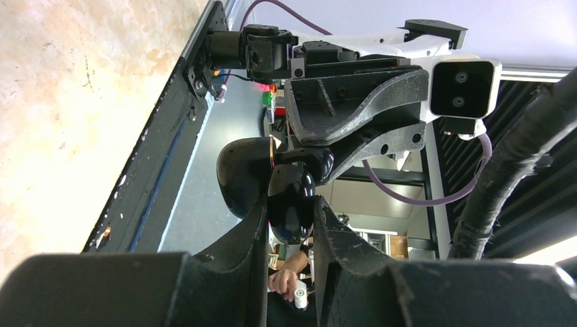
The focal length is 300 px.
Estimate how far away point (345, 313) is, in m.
0.062
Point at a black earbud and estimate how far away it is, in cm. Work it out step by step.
Position in the image: (291, 185)
Edges: (288, 243), (292, 165)
Apparent span = √((292 - 288)² + (243 - 165)²) = 78 px
Actual span ≈ 3.5 cm
Depth = focal length · actual span / apparent span = 300 · 3.5 / 78 = 13.5 cm
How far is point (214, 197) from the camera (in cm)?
60.2
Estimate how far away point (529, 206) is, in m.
2.698
